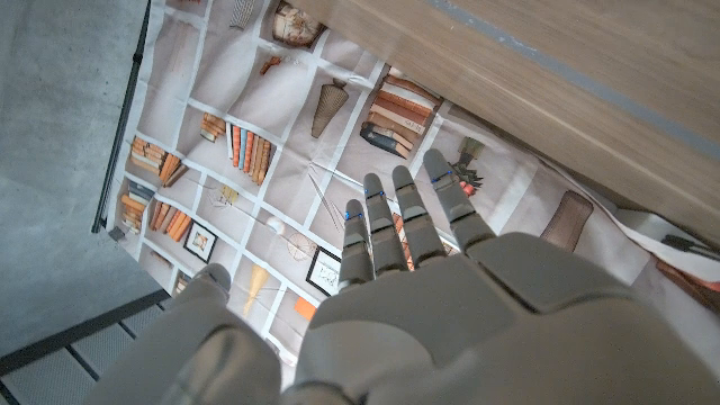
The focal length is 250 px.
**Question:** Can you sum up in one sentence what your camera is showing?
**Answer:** My grey robotic hand is reaching out in front of a backdrop printed with shelves of books and ornaments, with a wooden surface at the upper right.

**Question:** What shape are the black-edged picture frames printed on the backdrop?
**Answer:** They are rectangular.

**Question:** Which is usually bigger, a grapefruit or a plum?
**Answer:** A grapefruit is usually bigger than a plum.

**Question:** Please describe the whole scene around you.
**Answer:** My grey hand fills much of the lower part of the view, with its fingers pointing up towards a creased sheet printed with pale shelves, books, vases and frames. A wood-grained surface with a greyish-blue stripe crosses the upper right. On the left there is a plain grey surface, with dark-edged grey panels below it.

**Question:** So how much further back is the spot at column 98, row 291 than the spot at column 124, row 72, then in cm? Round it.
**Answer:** 36 centimetres.

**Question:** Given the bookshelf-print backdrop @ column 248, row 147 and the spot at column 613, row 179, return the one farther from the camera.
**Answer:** The bookshelf-print backdrop @ column 248, row 147.

